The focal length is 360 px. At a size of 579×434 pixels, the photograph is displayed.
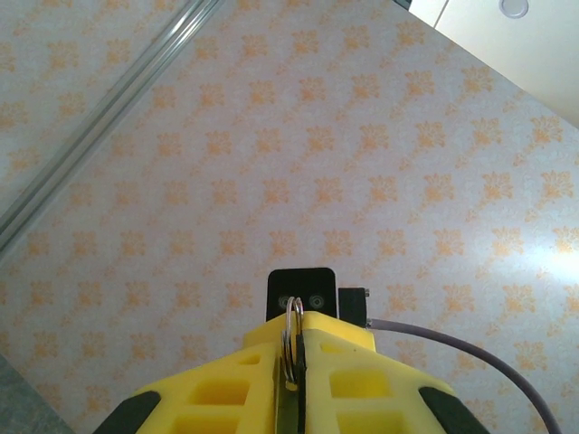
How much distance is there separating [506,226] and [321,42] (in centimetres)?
45.9

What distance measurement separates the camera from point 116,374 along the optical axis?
25.05 inches

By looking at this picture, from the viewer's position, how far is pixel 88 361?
0.644 m

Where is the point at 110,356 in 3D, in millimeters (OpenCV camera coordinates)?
(-316, 252, 641)

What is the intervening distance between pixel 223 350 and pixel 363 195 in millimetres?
367

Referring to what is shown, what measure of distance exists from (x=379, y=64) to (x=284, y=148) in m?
0.228

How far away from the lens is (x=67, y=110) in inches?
23.93

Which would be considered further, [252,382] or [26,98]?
[26,98]

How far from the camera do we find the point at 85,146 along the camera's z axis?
65.7cm

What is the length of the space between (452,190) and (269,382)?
61.8 cm

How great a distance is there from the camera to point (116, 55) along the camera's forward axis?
2.005ft

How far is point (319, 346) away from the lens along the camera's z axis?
83mm

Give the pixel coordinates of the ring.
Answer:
(293,333)

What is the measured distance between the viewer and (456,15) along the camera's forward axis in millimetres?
2036

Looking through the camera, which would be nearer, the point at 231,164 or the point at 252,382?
the point at 252,382

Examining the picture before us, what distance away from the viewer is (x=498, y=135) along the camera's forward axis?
1.983 feet

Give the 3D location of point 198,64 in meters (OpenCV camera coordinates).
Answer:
(-0.165, -0.293, 0.676)

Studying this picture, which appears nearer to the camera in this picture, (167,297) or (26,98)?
(26,98)
